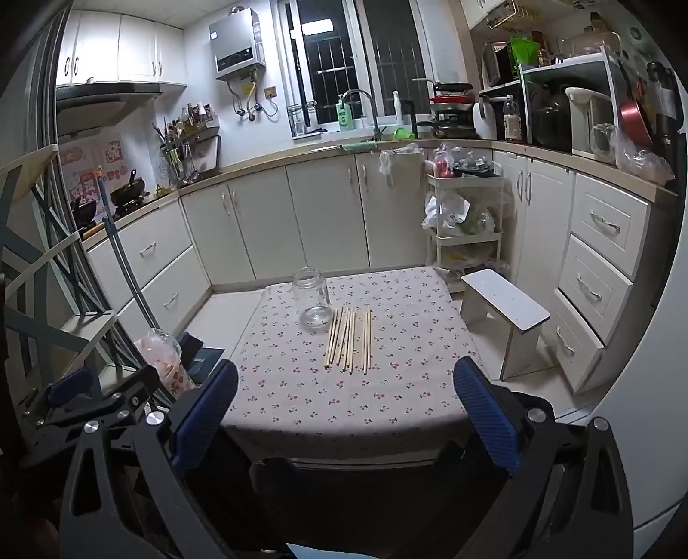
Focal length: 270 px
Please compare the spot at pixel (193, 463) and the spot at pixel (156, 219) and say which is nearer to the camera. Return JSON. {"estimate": "spot at pixel (193, 463)"}
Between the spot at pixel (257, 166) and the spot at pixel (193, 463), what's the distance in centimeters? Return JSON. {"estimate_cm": 148}
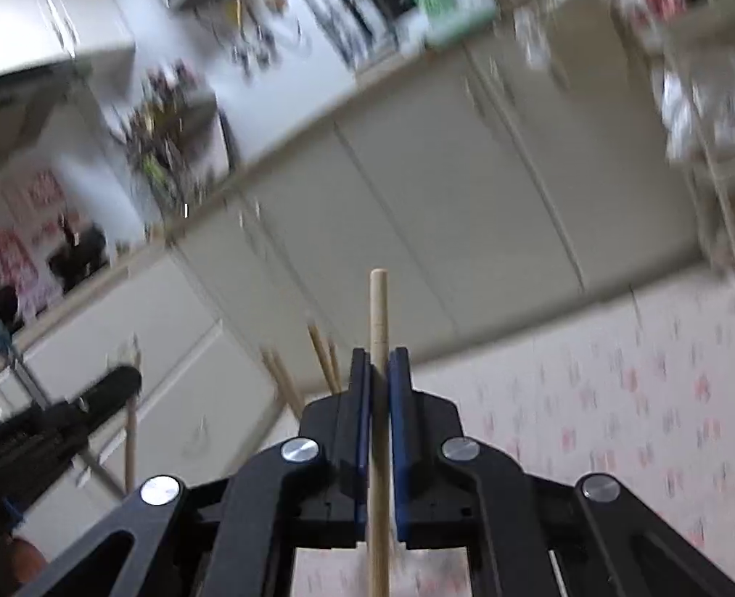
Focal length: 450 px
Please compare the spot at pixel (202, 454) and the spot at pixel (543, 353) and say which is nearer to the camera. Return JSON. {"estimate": "spot at pixel (543, 353)"}
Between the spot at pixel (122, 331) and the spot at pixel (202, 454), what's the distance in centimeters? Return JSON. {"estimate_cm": 45}
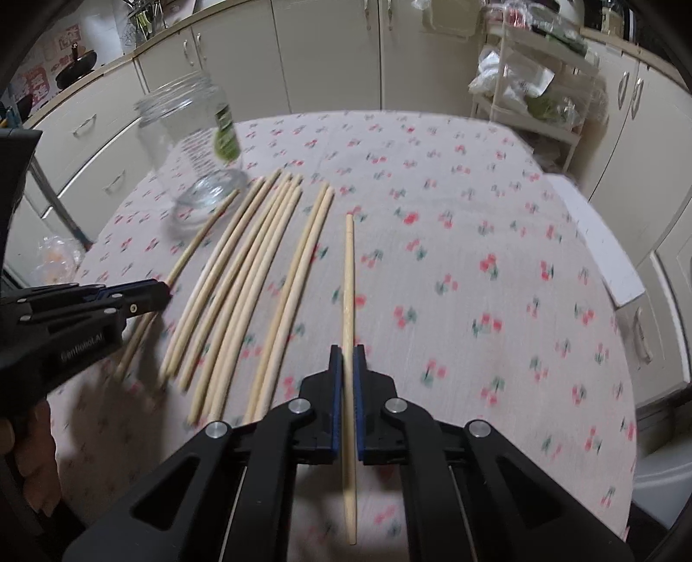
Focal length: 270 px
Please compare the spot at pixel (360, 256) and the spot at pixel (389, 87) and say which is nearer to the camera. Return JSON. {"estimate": "spot at pixel (360, 256)"}
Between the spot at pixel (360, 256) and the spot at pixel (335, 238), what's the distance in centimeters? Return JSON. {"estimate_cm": 2}
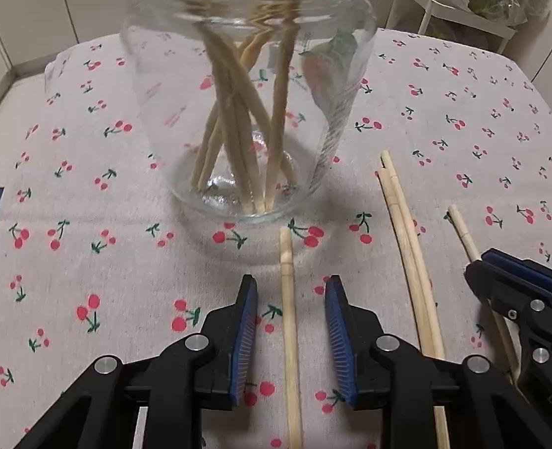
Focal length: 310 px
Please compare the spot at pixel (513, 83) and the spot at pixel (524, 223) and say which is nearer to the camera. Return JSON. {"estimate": "spot at pixel (524, 223)"}
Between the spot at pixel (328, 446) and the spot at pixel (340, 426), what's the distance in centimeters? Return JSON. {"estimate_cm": 1}
